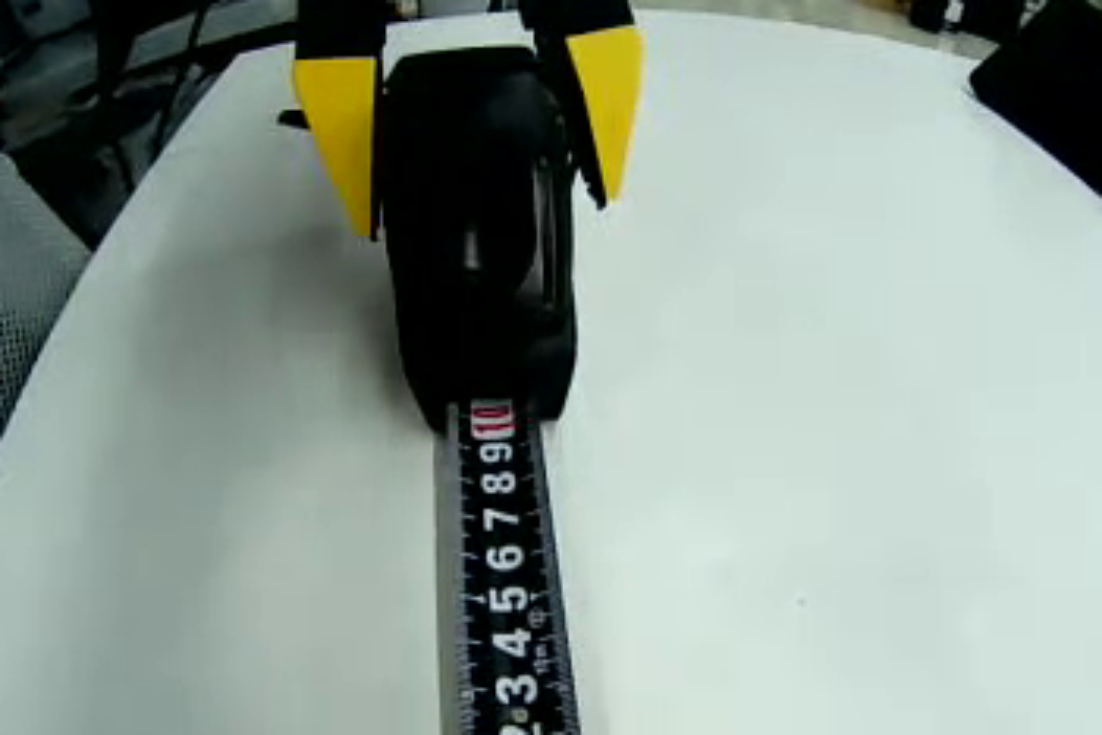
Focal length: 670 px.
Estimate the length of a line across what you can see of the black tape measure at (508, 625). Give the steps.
True size ≈ 2.3 cm
Endpoints: (455, 631), (564, 619)
Size in the image = sqrt((564 - 455)^2 + (631 - 619)^2) = 110 px
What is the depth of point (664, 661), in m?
0.137
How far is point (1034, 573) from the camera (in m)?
0.141
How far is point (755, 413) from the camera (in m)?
0.178
